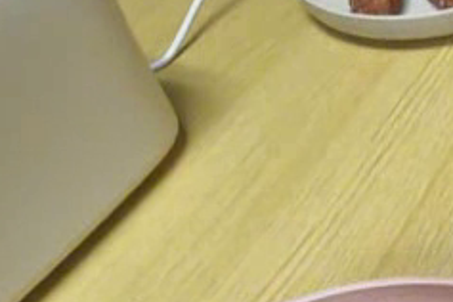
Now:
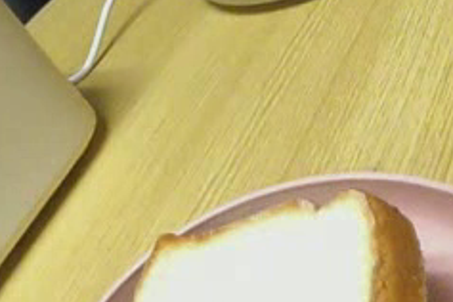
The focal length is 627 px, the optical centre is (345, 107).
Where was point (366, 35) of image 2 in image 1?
out of view
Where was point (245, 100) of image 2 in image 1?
[350, 148]
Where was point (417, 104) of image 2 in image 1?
out of view
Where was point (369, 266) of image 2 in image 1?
out of view
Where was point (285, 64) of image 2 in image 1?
[399, 116]
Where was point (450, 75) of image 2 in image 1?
out of view
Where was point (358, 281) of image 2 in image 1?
out of view
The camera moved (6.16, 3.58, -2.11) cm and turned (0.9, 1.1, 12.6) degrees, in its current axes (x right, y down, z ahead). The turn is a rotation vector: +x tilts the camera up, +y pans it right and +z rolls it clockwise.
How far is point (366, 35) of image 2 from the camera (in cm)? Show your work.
Match in image 1: out of view, so can't triangulate
Estimated depth: about 36.8 cm
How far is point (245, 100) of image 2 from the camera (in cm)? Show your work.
Match in image 1: (350, 148)
Lens distortion: too large to triangulate
Estimated depth: about 36.7 cm
